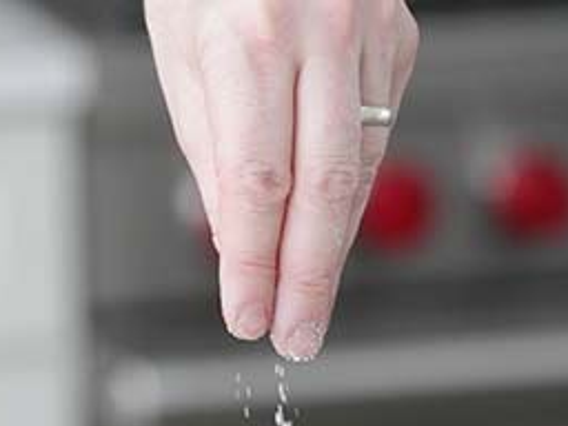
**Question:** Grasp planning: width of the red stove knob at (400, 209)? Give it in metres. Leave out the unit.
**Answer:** 0.05

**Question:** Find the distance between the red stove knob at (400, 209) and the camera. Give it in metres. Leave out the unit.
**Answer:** 2.05

